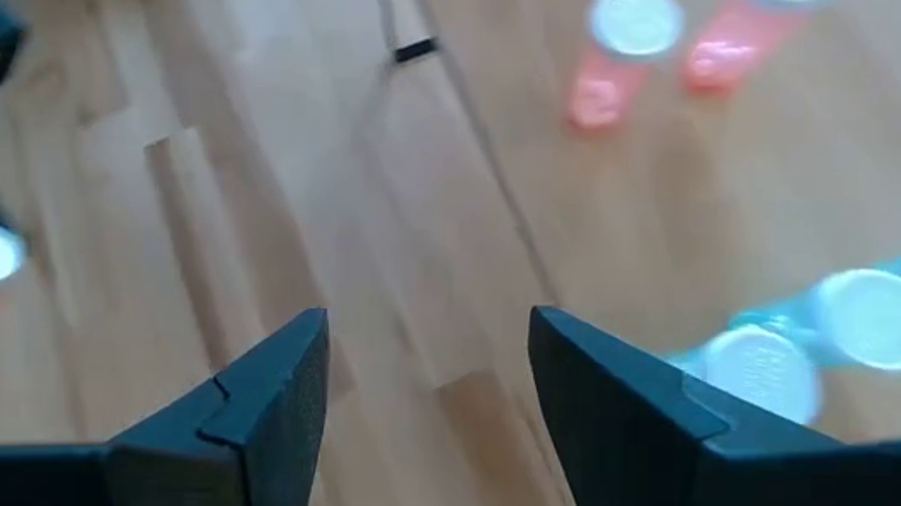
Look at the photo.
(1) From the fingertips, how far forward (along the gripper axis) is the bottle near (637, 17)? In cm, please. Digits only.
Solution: 9.4
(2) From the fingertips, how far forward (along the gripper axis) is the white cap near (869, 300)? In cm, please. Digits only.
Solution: 3.4
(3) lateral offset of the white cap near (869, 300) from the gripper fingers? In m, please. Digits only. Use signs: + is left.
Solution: -0.117
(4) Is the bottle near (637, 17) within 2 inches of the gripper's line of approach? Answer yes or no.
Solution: No.
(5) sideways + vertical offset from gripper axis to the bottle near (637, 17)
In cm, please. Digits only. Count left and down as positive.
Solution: (-7.0, -5.9)
